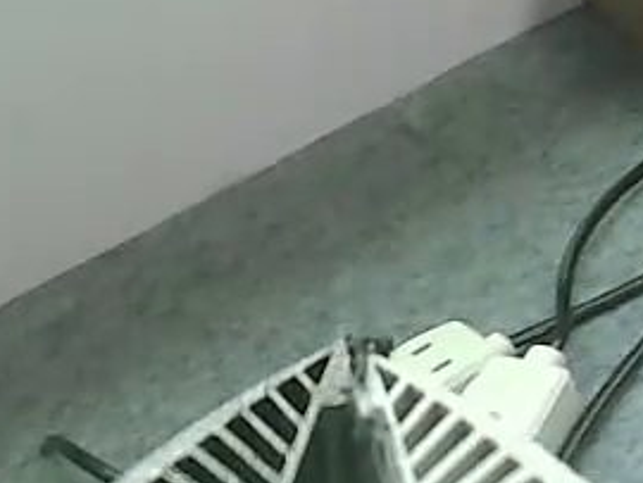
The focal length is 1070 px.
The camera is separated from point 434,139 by 47.1 centimetres.
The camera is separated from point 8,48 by 45.4 centimetres.
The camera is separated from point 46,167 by 48.3 centimetres.
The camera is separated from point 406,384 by 11.3 centimetres.
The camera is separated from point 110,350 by 44.3 centimetres.
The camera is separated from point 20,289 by 50.8 centimetres.
